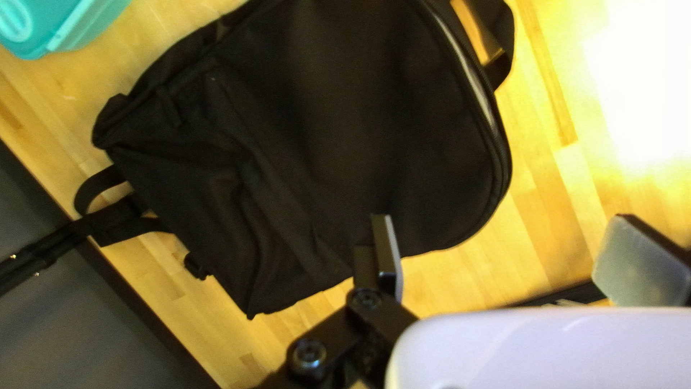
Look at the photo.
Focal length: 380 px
Q1. Which lies at the greater depth: the point at (x=365, y=80) or the point at (x=532, y=313)?
A1. the point at (x=365, y=80)

Q2. I need the actual distance from the point at (x=52, y=296) to the backpack at (x=339, y=123), not the on-screen one.
A2. 59.2 centimetres

Q3. Is the distance from the camera to the point at (x=615, y=281) greater than the distance to the backpack at (x=339, y=123)?
A3. no

Q4. depth of the point at (x=241, y=235)
A4. 43.8 centimetres

Q5. Depth of the point at (x=276, y=341) from the viewer?
A5. 59.2 centimetres

Q6. Estimate how far from the lens the point at (x=549, y=86) is.
A6. 39.2 centimetres

Q7. The point at (x=52, y=296): more than 30 centimetres from the lens or not?
A7. yes

